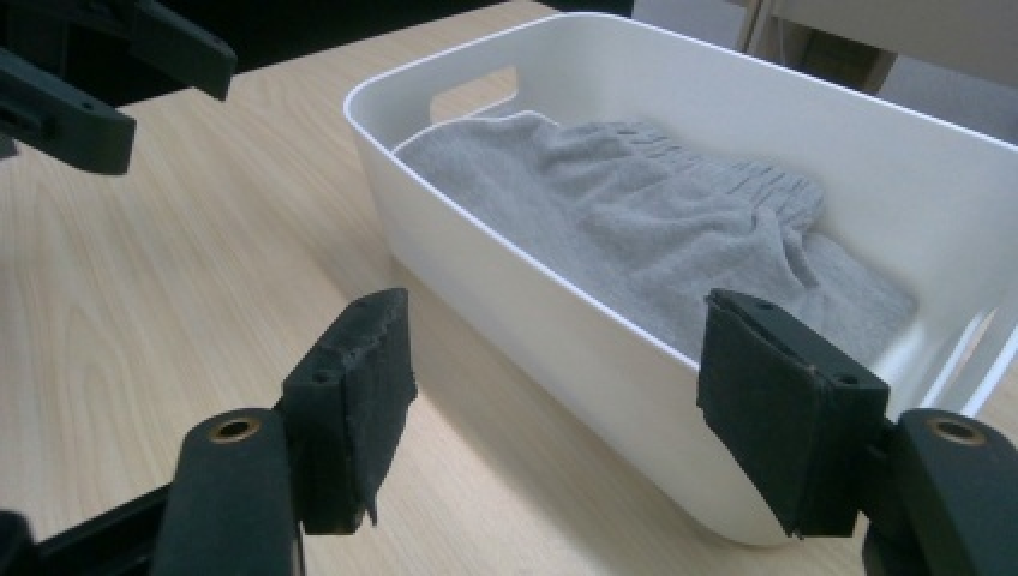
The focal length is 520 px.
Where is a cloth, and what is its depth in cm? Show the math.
Position in the image: (656, 222)
Opposite edges: (507, 118), (880, 350)
Apparent span = sqrt((880 - 507)^2 + (350 - 118)^2) = 439 px
True span ≈ 22.7 cm
Distance from the camera = focal length * true span / apparent span = 520 * 22.7 / 439 = 26.9 cm
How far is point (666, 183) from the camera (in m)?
0.28
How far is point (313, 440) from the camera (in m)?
0.07
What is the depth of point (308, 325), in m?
0.28
